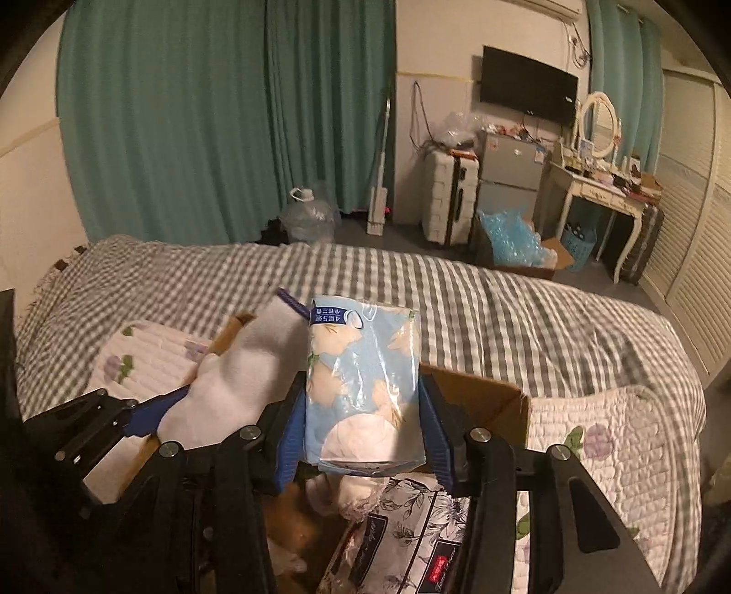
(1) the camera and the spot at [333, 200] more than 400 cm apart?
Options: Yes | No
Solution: No
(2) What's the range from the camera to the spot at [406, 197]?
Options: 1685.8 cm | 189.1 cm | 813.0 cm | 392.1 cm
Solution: 189.1 cm
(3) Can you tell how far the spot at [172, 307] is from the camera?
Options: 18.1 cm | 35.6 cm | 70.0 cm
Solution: 35.6 cm
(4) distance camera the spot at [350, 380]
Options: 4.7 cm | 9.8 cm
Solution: 9.8 cm
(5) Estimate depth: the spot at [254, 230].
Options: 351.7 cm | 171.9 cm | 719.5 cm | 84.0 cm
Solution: 171.9 cm
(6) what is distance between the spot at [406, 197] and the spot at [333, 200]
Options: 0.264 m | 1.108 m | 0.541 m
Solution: 0.541 m
